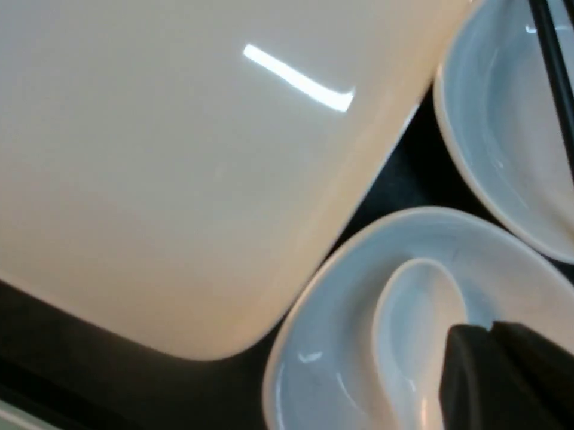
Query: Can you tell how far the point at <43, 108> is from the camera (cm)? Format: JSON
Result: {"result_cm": 22.8}
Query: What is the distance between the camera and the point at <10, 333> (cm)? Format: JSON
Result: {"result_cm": 23.5}
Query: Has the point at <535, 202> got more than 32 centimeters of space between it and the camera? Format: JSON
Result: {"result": false}
